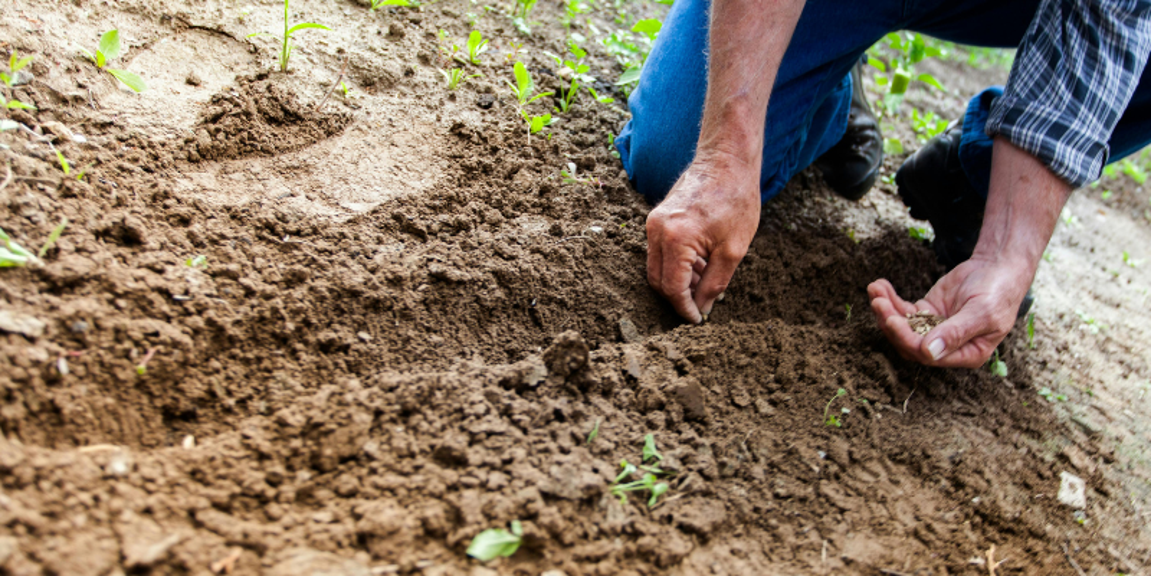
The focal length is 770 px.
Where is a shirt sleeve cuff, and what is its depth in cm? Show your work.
Pixel: (1051, 141)
Edge pixels: (992, 105), (1102, 169)
Size in the image = √((1102 − 992)² + (169 − 105)²) = 127 px
Real size ≈ 12.5 cm
Distance from the camera = focal length × real size / size in the image = 770 × 12.5 / 127 = 75.8 cm
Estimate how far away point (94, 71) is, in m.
0.722
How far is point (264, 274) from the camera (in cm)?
63.1
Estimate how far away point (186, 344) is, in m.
0.567
